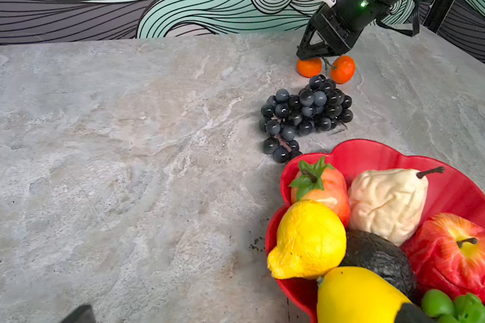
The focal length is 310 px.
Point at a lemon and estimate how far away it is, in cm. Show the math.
Location: (308, 252)
Edges: (277, 233), (342, 257)
Size in pixels = sqrt((342 - 277)**2 + (257 - 233)**2) = 69 px
Real size ~ 5.0 cm
Distance = focal length * real size / size in pixels = 310 * 5.0 / 69 = 22.5 cm
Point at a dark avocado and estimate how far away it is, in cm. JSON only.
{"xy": [372, 252], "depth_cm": 24.7}
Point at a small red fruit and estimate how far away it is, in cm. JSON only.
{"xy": [455, 256], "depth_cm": 24.3}
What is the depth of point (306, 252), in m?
0.22
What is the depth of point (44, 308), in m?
0.24
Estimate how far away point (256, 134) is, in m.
0.41
